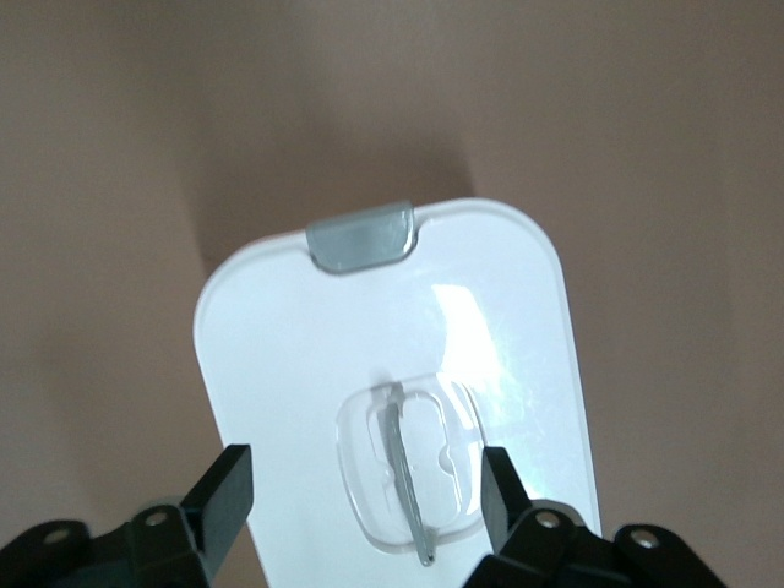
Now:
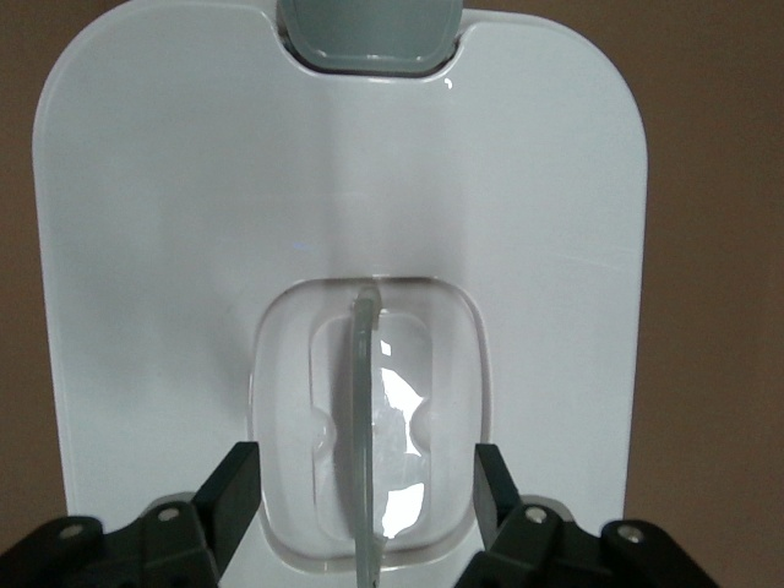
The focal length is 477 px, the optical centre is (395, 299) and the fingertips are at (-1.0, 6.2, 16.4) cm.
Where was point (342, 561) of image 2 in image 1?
[412, 545]
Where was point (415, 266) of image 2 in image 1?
[421, 368]
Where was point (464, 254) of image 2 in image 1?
[450, 355]
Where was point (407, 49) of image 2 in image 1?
[386, 247]
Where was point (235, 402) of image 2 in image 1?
[332, 463]
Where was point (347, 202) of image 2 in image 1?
[372, 342]
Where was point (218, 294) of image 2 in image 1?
[310, 406]
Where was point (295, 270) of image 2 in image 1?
[351, 385]
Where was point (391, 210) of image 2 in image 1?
[399, 340]
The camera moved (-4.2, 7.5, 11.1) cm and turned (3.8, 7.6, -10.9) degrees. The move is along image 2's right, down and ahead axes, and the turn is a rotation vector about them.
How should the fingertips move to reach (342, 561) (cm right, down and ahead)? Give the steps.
Same point in image 1: (412, 545)
Lens distortion: small
With the camera's turn undone = (412, 545) rotated by (-3.8, -7.6, 10.9) degrees = (296, 582)
Shift in x = 296 - 342 = -46 px
Pixels from centre = 296 - 395 = -99 px
Depth = (focal length · move right - pixels from centre · move ahead) / shift = (477 · (-4.2) - (-99) · 11.1) / (-46) = (-2003.4 - (-1098.9)) / (-46) = -904.5 / (-46) = 19.7 cm
Right of the camera = (x - centre x) · depth / focal length = (342 - 395) · 19.7 / 477 = -2.2 cm
Down from the camera = (y - centre y) · depth / focal length = (561 - 299) · 19.7 / 477 = 10.8 cm
From the fingertips = (right, down, depth) - fingertips = (-2.2, 10.8, 19.7) - (-1.0, 6.2, 16.4) = (-1.2, 4.6, 3.3) cm
Between the fingers? no
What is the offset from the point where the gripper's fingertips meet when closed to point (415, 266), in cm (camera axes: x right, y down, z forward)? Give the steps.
Same point in image 1: (421, 368)
Lens distortion: small
With the camera's turn undone = (421, 368) rotated by (-3.8, -7.6, 10.9) degrees = (341, 398)
Shift in y = 398 - 266 = 132 px
Pixels from centre = 398 - 299 = 99 px
Depth = (focal length · move down - pixels from centre · move ahead) / shift = (477 · 7.5 - 99 · 11.1) / 132 = (3577.5 - 1098.9) / 132 = 2478.6 / 132 = 18.8 cm
Right of the camera = (x - centre x) · depth / focal length = (415 - 395) · 18.8 / 477 = 0.8 cm
Down from the camera = (y - centre y) · depth / focal length = (266 - 299) · 18.8 / 477 = -1.3 cm
From the fingertips = (right, down, depth) - fingertips = (0.8, -1.3, 18.8) - (-1.0, 6.2, 16.4) = (1.8, -7.5, 2.4) cm
Between the fingers? no
